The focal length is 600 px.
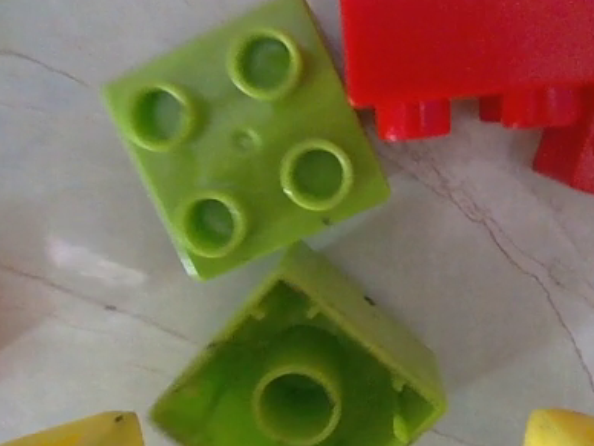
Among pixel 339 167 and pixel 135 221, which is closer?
pixel 339 167

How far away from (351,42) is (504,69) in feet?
0.058

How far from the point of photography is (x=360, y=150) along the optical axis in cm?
8.1

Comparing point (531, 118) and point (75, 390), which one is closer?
point (531, 118)

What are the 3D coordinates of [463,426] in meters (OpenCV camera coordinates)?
(0.030, 0.037, 0.107)

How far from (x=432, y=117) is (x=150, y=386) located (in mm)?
75

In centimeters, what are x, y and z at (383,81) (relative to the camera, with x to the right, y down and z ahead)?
(1.0, -1.6, 6.8)

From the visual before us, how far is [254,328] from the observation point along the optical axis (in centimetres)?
10.1

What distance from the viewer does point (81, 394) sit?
11.6 centimetres

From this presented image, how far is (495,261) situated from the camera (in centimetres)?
10.1

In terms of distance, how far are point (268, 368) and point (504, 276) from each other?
43mm

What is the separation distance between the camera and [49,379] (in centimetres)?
11.6

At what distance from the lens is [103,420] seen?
0.087 meters

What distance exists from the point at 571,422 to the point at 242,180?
0.056 m

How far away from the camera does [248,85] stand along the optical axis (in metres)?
0.077

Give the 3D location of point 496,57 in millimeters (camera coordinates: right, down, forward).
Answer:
(22, -19, 66)

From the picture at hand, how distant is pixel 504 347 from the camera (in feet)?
0.340

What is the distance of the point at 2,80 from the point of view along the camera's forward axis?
0.105 metres

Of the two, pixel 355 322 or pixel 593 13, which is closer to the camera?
pixel 593 13

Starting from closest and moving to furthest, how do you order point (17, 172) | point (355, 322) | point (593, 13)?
point (593, 13)
point (355, 322)
point (17, 172)

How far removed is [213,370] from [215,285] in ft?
0.054

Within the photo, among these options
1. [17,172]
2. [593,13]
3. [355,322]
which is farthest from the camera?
[17,172]

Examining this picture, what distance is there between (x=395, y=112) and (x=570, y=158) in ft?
0.095
